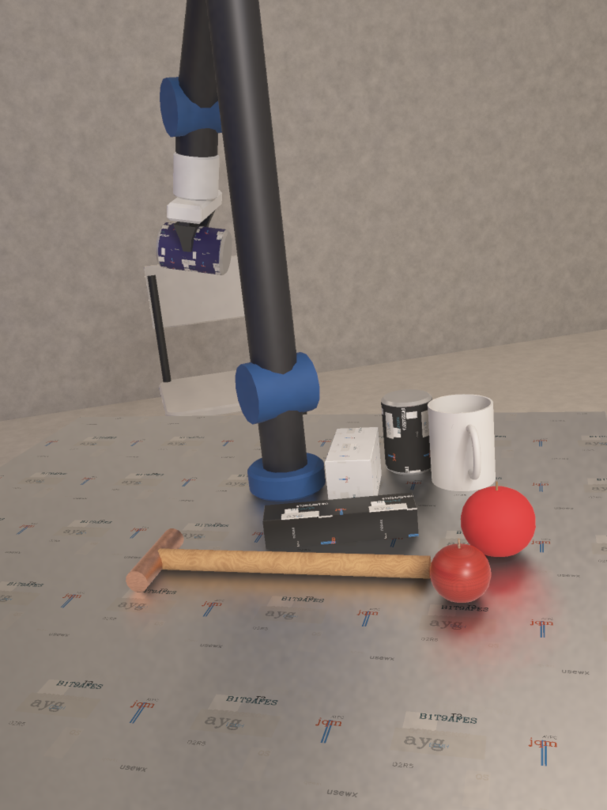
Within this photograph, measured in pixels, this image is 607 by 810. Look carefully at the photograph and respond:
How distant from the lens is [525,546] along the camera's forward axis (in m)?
0.92

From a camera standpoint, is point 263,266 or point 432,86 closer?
point 263,266

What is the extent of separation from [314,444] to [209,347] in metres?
3.06

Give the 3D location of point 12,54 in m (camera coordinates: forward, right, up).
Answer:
(3.797, -1.341, 1.611)

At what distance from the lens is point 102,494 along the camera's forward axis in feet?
4.06

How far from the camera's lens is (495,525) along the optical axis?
899mm

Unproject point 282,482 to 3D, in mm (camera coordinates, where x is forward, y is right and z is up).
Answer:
(1136, -29, -107)

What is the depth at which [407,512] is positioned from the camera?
996 mm

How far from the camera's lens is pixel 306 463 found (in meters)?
1.18

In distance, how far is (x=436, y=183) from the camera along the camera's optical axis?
14.429 ft

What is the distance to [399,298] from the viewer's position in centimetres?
452.2

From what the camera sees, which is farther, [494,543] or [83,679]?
[494,543]

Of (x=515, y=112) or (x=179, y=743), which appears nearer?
(x=179, y=743)

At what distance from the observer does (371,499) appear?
3.378 feet

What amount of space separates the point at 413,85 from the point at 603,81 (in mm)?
1082

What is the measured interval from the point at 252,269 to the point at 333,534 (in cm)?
35.9

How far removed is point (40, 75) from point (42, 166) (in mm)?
408

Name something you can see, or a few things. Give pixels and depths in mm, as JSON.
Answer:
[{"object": "hammer", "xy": [269, 562], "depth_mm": 938}, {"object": "can", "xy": [406, 431], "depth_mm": 1172}]
